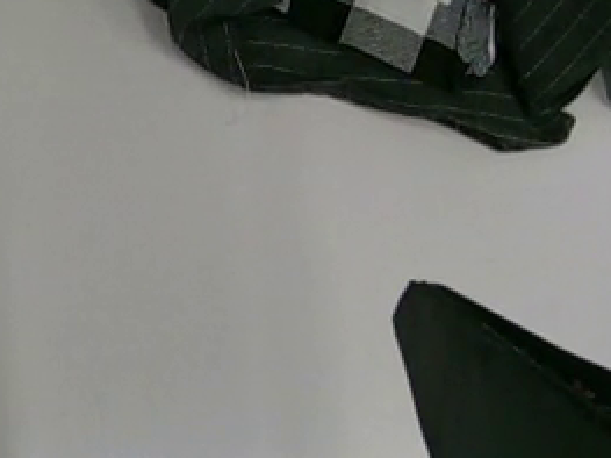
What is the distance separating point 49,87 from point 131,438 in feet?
0.522

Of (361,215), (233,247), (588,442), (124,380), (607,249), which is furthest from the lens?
(607,249)

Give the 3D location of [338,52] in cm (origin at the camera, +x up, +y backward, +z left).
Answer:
(8.5, -44.2, -1.5)

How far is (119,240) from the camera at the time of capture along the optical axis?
0.388 meters

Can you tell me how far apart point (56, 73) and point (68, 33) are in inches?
0.86

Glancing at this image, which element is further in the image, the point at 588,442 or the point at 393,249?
the point at 393,249

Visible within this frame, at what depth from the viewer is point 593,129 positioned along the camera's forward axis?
50.7 centimetres

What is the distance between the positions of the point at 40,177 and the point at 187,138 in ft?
0.233

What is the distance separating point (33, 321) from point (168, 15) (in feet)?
0.500

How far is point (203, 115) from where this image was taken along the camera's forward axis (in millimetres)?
422

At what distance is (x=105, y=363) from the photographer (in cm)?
36.8

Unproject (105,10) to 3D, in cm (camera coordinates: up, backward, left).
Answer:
(10.4, -42.0, 9.5)

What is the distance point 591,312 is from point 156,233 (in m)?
0.218

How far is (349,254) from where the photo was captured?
427 mm

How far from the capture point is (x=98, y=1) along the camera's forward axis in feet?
1.378

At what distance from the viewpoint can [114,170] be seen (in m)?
0.396

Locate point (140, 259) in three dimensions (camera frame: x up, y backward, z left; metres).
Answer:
(-0.013, -0.388, 0.072)

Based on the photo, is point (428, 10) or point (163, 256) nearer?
point (163, 256)

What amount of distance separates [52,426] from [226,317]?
0.088 m

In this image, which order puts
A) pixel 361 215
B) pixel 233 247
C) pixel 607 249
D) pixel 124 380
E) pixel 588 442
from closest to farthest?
pixel 588 442, pixel 124 380, pixel 233 247, pixel 361 215, pixel 607 249

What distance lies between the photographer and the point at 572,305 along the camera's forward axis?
18.30 inches

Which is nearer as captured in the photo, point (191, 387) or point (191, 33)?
point (191, 387)

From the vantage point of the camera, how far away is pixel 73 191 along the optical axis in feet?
1.267
